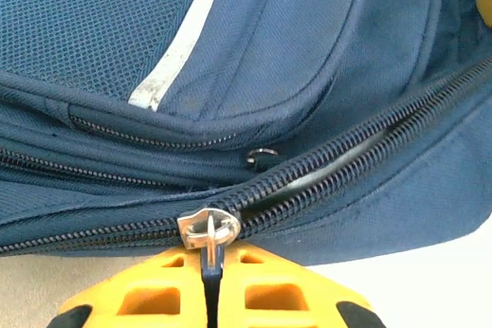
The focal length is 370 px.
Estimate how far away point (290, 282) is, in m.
0.07
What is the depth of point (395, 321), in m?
0.15
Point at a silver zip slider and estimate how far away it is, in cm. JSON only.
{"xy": [206, 228], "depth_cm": 8.0}
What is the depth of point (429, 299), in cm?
15.3
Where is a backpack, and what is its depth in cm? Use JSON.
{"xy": [99, 36], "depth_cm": 11.6}
